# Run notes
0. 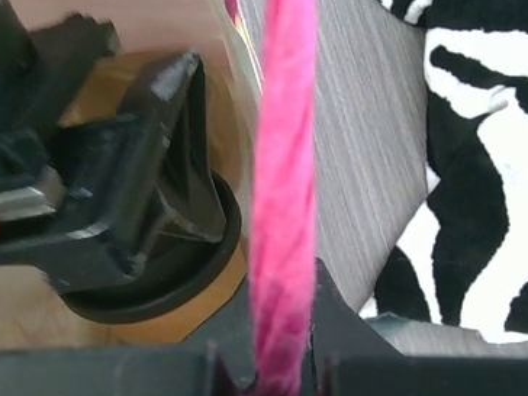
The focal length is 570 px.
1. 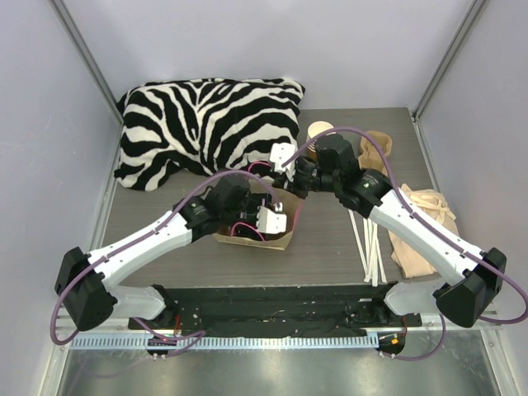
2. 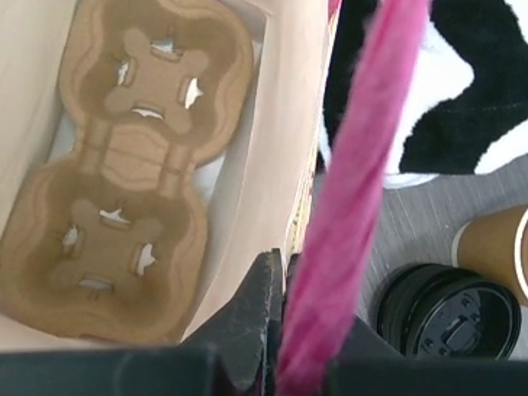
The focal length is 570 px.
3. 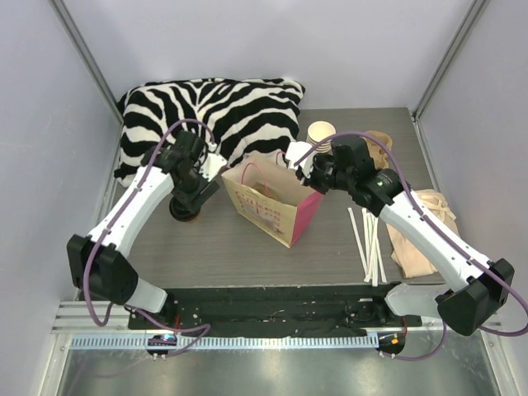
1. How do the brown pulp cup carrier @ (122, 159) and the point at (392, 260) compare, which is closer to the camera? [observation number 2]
The brown pulp cup carrier @ (122, 159)
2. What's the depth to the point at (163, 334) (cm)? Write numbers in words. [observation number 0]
Twenty-seven centimetres
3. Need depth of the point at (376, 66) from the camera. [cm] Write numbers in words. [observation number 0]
Forty-seven centimetres
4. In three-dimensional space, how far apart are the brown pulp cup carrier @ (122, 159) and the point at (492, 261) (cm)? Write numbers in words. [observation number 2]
Twenty-six centimetres
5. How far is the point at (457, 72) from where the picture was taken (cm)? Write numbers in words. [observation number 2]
Thirty-five centimetres
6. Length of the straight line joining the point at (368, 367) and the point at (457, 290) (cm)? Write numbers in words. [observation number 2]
Thirty-five centimetres
